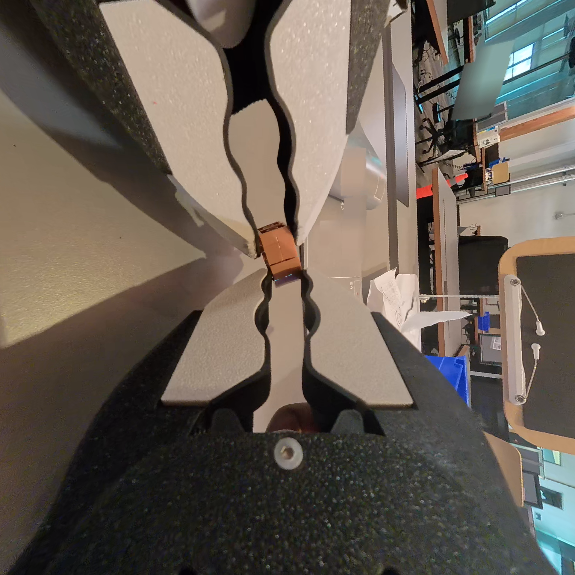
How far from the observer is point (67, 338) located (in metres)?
0.108

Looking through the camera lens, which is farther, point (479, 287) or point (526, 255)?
point (479, 287)

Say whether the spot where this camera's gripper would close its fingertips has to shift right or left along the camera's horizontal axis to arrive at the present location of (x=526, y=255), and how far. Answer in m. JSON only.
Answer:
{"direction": "right", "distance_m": 0.412}

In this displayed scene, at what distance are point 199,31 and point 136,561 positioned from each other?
11.7cm

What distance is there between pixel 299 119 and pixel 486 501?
11.4 cm

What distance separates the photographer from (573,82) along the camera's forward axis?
4.349 m

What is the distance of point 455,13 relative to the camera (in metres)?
2.056

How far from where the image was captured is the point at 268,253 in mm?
121

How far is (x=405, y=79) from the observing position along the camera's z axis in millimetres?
520

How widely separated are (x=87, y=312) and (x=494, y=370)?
8.894 ft

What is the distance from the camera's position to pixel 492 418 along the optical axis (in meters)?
1.916

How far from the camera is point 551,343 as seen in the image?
0.389 m

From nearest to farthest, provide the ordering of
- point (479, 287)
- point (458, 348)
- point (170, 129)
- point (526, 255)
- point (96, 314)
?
point (170, 129) → point (96, 314) → point (526, 255) → point (458, 348) → point (479, 287)

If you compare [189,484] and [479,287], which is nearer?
[189,484]

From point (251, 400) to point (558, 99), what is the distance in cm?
769.5

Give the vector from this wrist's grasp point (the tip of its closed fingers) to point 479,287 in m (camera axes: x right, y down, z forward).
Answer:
(1.834, 0.014, 2.159)

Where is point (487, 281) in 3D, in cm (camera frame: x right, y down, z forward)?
(189.0, -5.8, 228.4)

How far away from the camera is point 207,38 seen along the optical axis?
68 millimetres

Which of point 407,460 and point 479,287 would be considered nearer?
point 407,460

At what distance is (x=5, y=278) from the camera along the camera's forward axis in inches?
3.72

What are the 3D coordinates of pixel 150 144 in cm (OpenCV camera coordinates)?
(-4.5, -4.7, 7.9)

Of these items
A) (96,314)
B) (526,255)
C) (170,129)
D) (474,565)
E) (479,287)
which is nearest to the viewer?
(474,565)

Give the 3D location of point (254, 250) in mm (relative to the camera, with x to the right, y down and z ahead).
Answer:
(-17, -19, 122)

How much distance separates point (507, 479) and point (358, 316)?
2068mm

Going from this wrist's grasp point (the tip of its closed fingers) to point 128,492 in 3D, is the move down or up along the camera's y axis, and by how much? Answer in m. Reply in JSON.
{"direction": "down", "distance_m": 0.047}

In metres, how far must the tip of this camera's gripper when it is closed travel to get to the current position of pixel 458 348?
2.220
